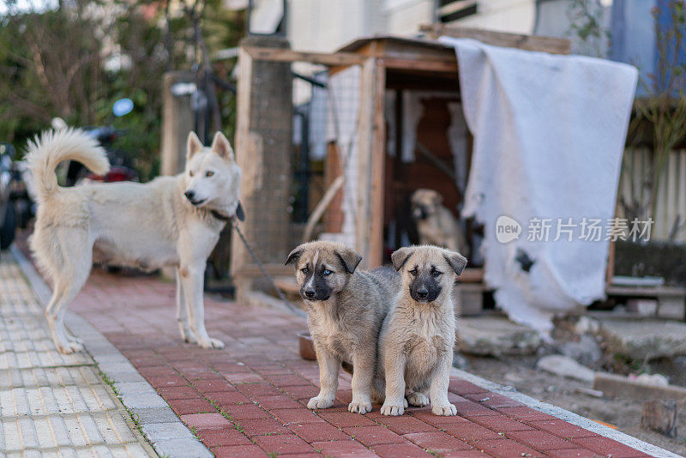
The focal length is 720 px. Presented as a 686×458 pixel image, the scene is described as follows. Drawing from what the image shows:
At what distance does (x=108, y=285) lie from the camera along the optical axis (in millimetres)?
9672

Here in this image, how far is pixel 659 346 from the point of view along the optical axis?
738 cm

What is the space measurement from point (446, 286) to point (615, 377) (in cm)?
325

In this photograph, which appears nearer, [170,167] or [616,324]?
[616,324]

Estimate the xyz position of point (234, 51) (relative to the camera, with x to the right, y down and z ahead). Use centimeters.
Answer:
(-161, -263, 1066)

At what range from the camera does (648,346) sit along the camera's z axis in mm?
7367

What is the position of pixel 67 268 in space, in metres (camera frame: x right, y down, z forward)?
(-2.13, 0.31, 5.54)

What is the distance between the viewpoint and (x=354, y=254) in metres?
4.04

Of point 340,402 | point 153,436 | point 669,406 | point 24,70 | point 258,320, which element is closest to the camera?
point 153,436

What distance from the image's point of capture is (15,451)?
11.0ft

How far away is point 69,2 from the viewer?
1669 cm

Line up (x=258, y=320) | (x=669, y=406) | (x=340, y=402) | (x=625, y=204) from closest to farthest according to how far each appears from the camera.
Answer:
(x=340, y=402) < (x=669, y=406) < (x=258, y=320) < (x=625, y=204)

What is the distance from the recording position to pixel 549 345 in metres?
7.43

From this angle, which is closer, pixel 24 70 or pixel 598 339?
pixel 598 339

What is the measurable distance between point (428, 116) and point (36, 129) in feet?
42.8

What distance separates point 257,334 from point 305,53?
3.04 meters

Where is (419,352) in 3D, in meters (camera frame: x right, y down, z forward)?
(0.43, 0.69, 4.02)

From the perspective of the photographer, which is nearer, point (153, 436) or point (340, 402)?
point (153, 436)

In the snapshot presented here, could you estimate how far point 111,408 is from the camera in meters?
4.10

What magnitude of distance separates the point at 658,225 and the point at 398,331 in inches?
326

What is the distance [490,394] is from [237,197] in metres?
2.64

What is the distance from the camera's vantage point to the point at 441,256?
4039 millimetres

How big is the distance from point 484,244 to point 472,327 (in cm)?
110
